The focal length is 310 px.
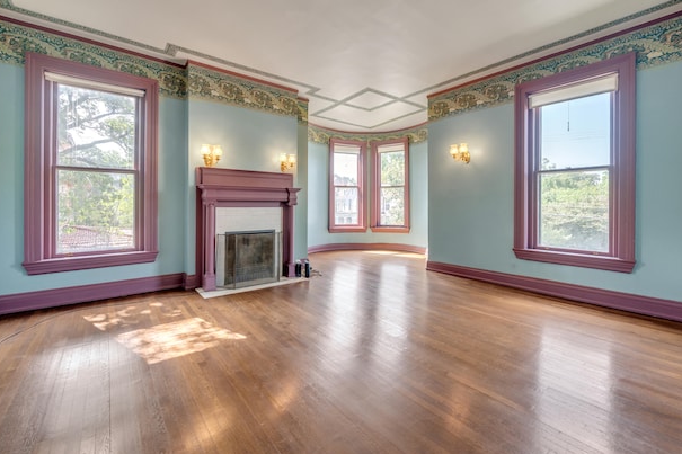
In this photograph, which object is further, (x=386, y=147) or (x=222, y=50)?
(x=386, y=147)

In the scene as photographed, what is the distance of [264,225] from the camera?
16.7 feet

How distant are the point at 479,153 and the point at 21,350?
594 cm

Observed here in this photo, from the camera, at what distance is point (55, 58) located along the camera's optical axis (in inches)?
146

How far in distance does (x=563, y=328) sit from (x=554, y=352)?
2.22ft

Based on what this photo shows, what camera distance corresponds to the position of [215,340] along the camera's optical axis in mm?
2860

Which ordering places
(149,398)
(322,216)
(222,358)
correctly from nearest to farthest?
(149,398) < (222,358) < (322,216)

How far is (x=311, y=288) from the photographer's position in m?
4.66

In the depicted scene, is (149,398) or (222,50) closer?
(149,398)

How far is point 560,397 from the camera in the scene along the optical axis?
1998mm

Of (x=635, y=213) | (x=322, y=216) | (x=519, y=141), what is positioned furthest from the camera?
(x=322, y=216)

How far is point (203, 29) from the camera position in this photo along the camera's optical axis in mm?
3648

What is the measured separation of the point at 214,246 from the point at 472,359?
363 centimetres

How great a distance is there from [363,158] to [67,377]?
24.6ft

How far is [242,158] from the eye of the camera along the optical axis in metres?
4.93

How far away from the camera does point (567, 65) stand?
161 inches

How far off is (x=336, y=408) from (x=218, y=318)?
2.04 m

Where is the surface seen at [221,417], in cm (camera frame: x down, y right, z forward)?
(108, -68, 181)

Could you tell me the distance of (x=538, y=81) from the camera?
4347mm

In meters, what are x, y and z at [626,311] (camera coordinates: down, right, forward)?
(0.98, 3.33, 3.65)

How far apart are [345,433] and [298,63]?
449 centimetres

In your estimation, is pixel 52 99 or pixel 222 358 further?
pixel 52 99

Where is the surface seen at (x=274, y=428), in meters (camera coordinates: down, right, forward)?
(1.09, -0.36, 1.72)
